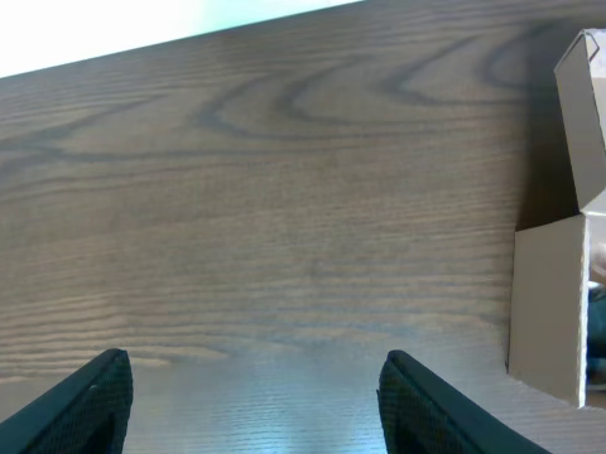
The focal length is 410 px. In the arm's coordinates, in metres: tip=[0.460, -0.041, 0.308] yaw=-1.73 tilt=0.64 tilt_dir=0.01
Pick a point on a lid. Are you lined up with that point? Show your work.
Lid: at (604, 71)
Spot straight below the gripper: (290, 315)
Offset right in the picture ≈ 0.261 m
Offset up in the picture ≈ 0.202 m
Picture right, in the arm's axes = (cos(yaw), sin(yaw)) = (cos(-1.73), sin(-1.73)) = (-0.159, -0.987)
Picture up, in the arm's axes = (-sin(yaw), cos(yaw)) = (0.987, -0.159)
Move = offset right × picture right + offset up × picture up = 0.261 × (-0.159, -0.987) + 0.202 × (0.987, -0.159) = (0.158, -0.290) m
New position = tip + move = (0.460, -0.041) + (0.158, -0.290) = (0.618, -0.331) m
Distance to move = √(0.158² + (-0.290)²) = 0.330 m
Lined up (within 0.02 m)? 0.330 ≥ 0.02, so no
